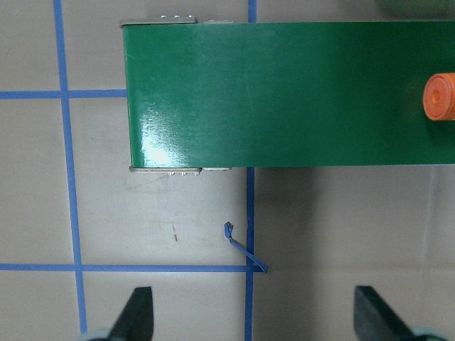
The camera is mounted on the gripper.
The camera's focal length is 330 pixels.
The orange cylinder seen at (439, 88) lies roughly 0.291 m from the fingertips.
